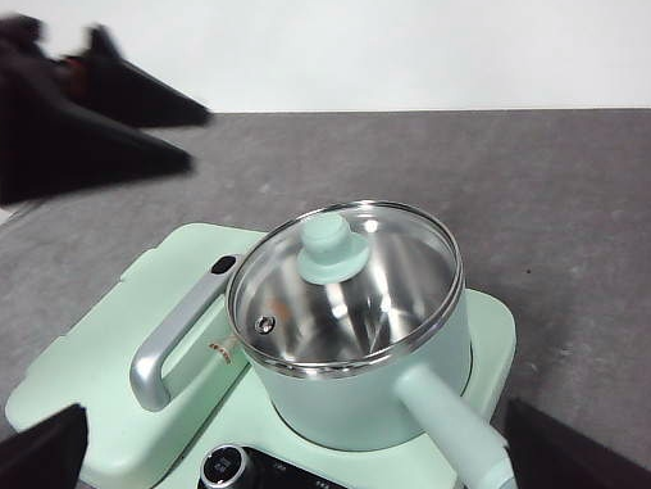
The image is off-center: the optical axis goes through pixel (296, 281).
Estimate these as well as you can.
Describe the lid's position with the gripper's fingertips as the reference point: three values x, y, z in cm, camera axes x right, y down, z forward. Answer: (3.5, -2.8, 24.5)
Determine where the silver bar handle lies with respect to the gripper's fingertips, reporting x, y, z in cm with camera axes x right, y down, z forward. Answer: (-10.2, 5.1, 28.4)
